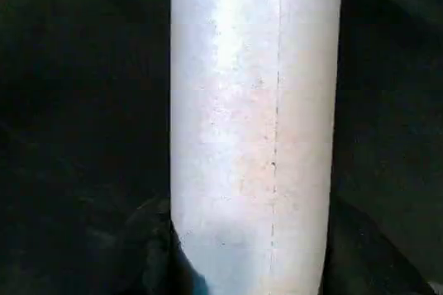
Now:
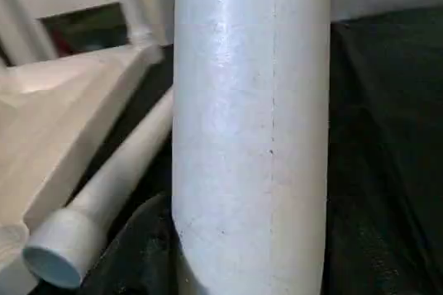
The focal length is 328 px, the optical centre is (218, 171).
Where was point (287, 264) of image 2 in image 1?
moved
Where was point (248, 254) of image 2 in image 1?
moved
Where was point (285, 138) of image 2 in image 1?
moved
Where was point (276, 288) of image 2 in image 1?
moved
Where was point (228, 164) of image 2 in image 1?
moved
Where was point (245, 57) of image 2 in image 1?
moved
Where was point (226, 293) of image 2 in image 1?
moved
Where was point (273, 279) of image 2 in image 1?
moved
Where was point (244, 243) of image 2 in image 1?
moved
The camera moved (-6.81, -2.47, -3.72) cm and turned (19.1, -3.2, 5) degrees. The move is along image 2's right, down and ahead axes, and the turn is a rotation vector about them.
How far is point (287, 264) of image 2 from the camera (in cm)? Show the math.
In image 1: it moved, so can't triangulate
Estimated depth ≈ 7.6 cm
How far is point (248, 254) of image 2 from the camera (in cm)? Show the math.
In image 1: it moved, so can't triangulate
Estimated depth ≈ 7.4 cm
